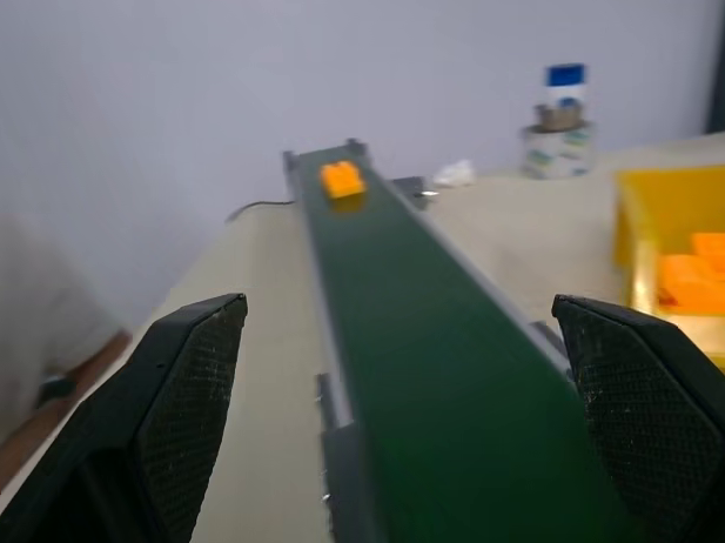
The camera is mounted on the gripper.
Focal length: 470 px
Input: The surface at 444,174 vs the surface at 78,415, which is nearer the lens?
Output: the surface at 78,415
Input: What's the z-distance of the surface at 577,168 from the camera, in cm?
Output: I'd estimate 61.8cm.
Input: Checking: how far is the surface at 324,449 from my camera right now, in cm?
Output: 15.4cm or so.
Input: Seen from the camera, which is farther off, the surface at 103,404 or the surface at 430,252?
Output: I'd go with the surface at 430,252.
Input: What's the depth of the surface at 147,369 in this frame, in cm?
Output: Depth: 6.7cm.
Input: Straight-line distance, the surface at 444,174 to the surface at 324,449, in cm?
Output: Just about 56.1cm.
Input: How long would a straight line from the surface at 577,168 to the surface at 430,252 be, in cm?
Output: approx 42.6cm
Input: Length of the straight line joining the surface at 103,404 and the surface at 147,369, in cm?
Output: Roughly 0.7cm in a straight line.
